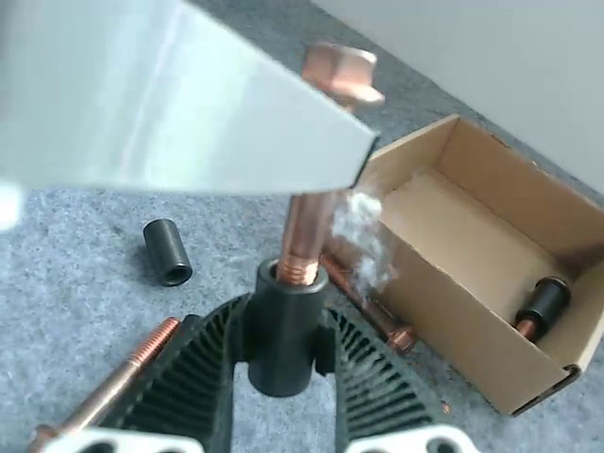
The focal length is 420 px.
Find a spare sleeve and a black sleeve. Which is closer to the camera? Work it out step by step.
Spare sleeve: pixel (168, 251), depth: about 22.1 cm
Black sleeve: pixel (284, 332), depth: about 10.5 cm
Depths: 10.5 < 22.1
Closer to the camera: black sleeve
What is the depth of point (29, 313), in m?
0.196
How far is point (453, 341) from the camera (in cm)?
22.1
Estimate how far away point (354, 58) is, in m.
0.089
